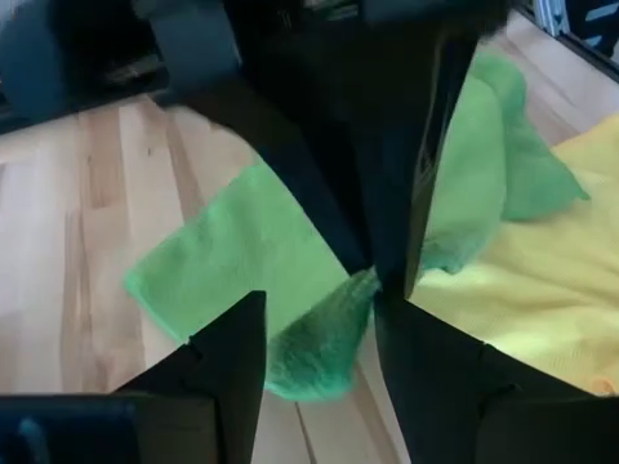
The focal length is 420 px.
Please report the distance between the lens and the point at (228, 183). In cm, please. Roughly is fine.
Close to 36 centimetres.
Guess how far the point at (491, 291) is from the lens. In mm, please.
I'd estimate 274 millimetres.
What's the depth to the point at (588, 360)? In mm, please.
246 millimetres or so.
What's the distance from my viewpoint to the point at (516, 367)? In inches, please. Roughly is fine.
The camera is 3 inches from the point at (516, 367).
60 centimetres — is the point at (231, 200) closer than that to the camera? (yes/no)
Yes
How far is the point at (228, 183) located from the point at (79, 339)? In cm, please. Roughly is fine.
Around 17 centimetres.
